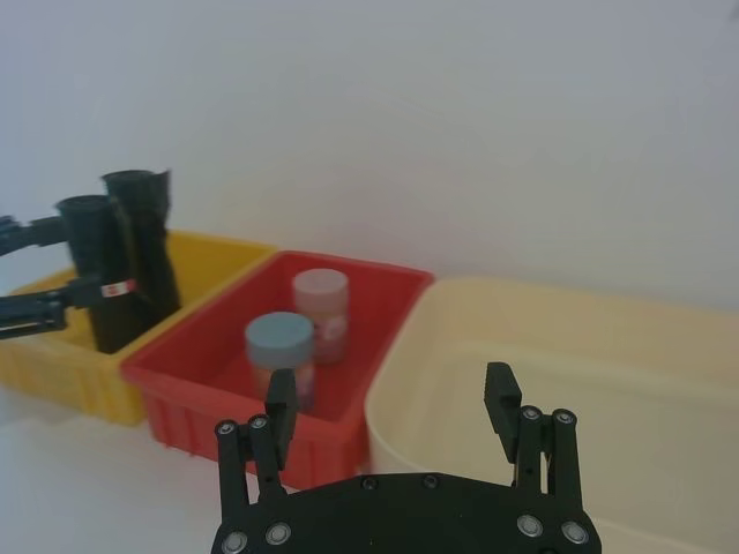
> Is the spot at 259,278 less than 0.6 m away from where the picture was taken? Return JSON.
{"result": true}
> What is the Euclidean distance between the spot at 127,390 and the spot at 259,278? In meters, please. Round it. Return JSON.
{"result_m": 0.16}
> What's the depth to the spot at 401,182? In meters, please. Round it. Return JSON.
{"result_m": 0.47}
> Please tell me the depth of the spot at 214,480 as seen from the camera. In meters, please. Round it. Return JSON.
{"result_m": 0.32}
